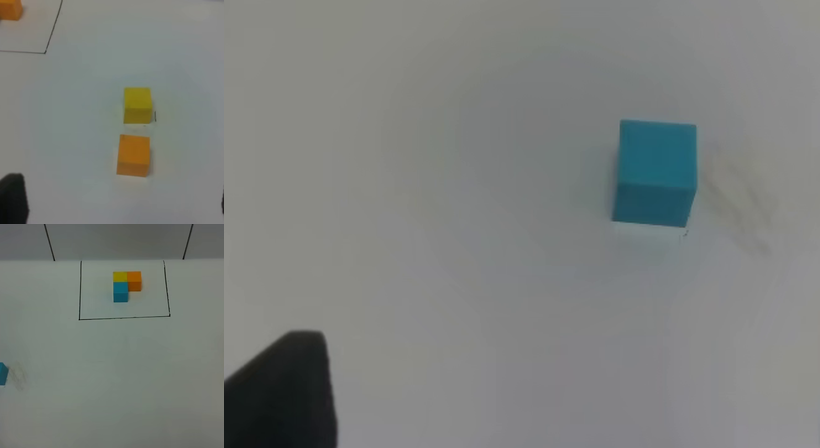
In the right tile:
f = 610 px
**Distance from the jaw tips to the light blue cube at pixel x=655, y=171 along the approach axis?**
22.3 cm.

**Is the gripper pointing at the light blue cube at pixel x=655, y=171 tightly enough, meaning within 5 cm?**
Nope.

